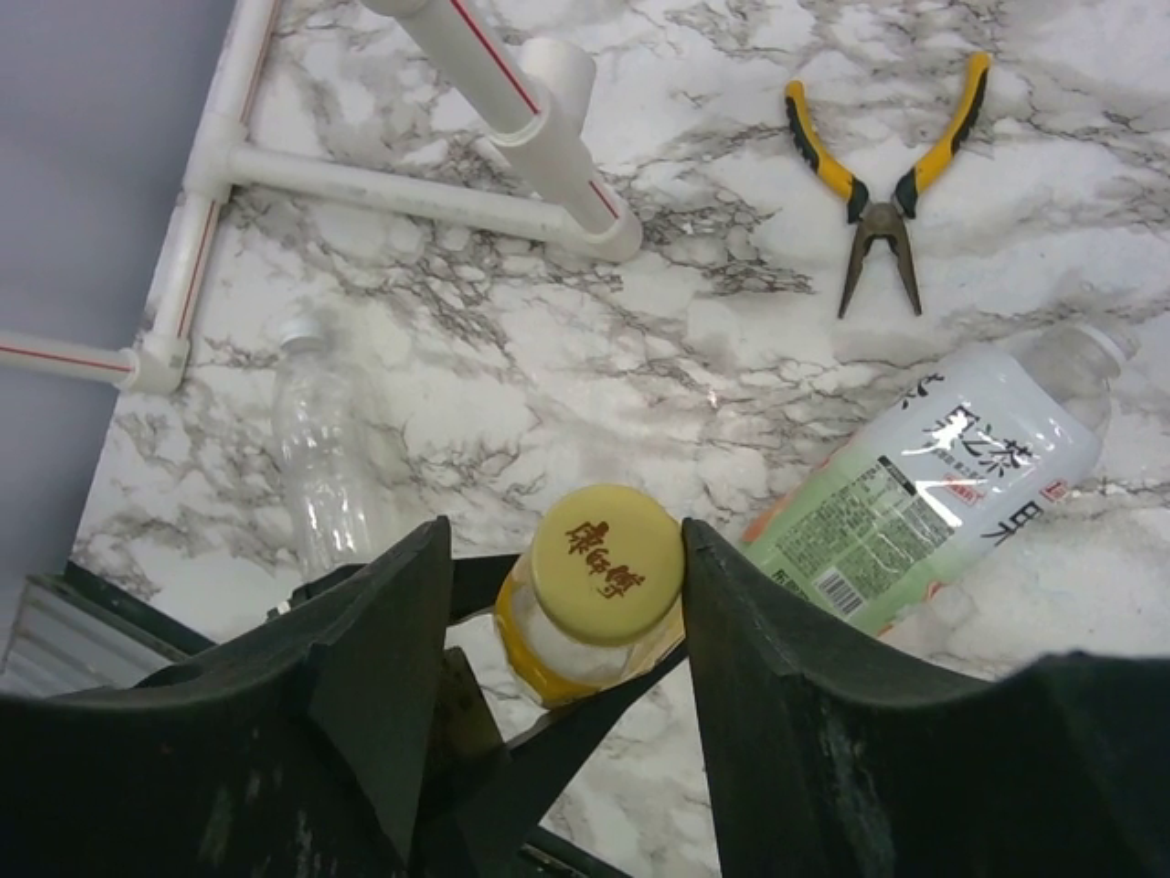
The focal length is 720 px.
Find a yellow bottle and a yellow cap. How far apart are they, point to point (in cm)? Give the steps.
Yellow bottle: pixel (587, 599), depth ≈ 13.2 cm
Yellow cap: pixel (607, 547), depth ≈ 13.5 cm
Gap across the image ≈ 1.0 cm
Depth gap = 13.5 − 13.2 = 0.3 cm
Total distance = √(gap across the image² + depth gap²) = √(1.0² + 0.3²) = 1.0 cm
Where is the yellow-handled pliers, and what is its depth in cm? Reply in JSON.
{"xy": [880, 220], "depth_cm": 41.2}
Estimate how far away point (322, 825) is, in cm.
7.9
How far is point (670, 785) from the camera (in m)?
0.439
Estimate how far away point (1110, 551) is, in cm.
37.0
